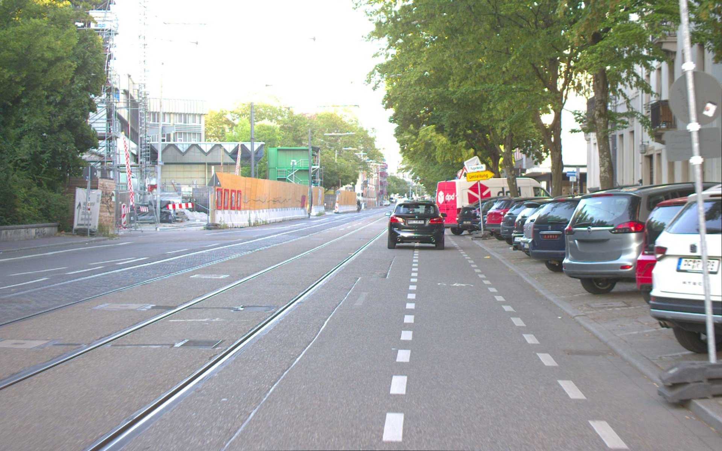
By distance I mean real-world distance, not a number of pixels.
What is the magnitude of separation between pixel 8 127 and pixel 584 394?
41161mm

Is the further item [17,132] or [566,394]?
[17,132]

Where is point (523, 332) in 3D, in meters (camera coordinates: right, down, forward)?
(1.88, 1.26, 14.66)

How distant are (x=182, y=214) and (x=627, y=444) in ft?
196

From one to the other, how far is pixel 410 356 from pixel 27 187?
131 feet

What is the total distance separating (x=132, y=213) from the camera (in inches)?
2642

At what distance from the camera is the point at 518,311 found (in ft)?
56.4

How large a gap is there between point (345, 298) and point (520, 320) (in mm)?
3393

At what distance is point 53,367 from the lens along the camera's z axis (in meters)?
11.2

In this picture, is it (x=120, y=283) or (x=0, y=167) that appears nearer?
(x=120, y=283)

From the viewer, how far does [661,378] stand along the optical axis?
11.1 meters

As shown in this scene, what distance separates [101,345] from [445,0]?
95.7 ft

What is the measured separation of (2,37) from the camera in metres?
40.1

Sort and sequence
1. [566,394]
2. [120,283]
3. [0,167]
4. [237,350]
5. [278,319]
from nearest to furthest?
[566,394], [237,350], [278,319], [120,283], [0,167]

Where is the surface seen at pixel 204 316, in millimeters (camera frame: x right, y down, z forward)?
(-1893, 1160, 15802)

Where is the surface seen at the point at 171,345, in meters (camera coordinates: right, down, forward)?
(-1.83, 1.21, 12.58)

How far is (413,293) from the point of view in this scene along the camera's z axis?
20.1 meters

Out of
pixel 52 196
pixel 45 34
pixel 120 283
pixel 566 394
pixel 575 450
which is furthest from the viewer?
pixel 52 196

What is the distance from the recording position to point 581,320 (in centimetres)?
1613

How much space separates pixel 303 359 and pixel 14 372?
264 centimetres

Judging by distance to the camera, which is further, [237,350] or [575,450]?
[237,350]

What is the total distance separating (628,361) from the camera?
1235 centimetres

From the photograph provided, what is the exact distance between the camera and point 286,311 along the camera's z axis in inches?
657
